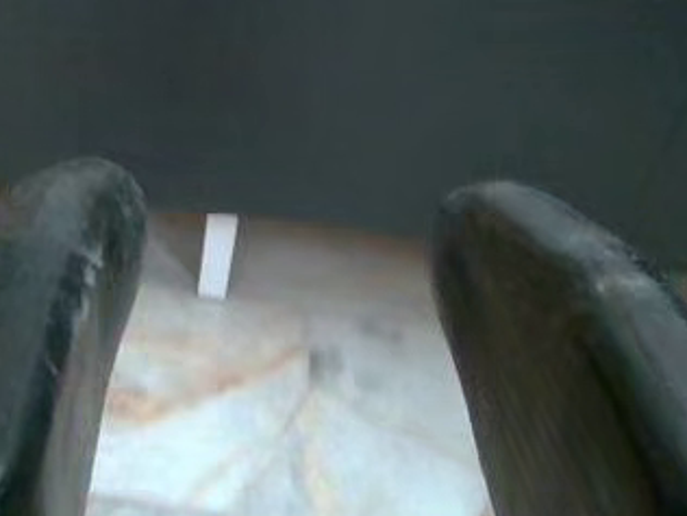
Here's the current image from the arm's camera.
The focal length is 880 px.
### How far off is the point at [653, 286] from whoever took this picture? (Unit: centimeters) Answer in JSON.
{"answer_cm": 7.4}

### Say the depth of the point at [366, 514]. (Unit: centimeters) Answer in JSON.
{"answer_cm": 97.9}

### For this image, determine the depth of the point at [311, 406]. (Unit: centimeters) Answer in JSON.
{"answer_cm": 107.1}

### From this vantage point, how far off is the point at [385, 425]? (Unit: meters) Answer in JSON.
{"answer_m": 1.075}

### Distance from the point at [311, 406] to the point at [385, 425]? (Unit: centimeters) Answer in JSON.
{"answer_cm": 8.9}

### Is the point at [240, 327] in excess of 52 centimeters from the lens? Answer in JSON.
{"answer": true}

